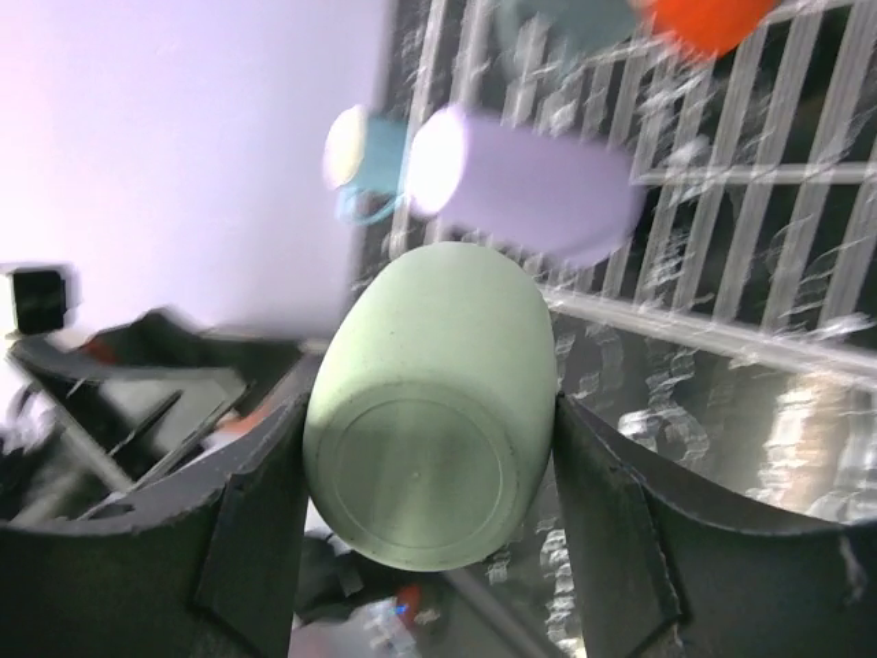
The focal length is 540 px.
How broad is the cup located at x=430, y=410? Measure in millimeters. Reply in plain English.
A gripper closing on the cup located at x=430, y=410 needs an opening of about 54 mm.
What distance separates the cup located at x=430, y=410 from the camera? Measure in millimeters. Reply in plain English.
From the lens, the cup located at x=430, y=410 is about 108 mm away.
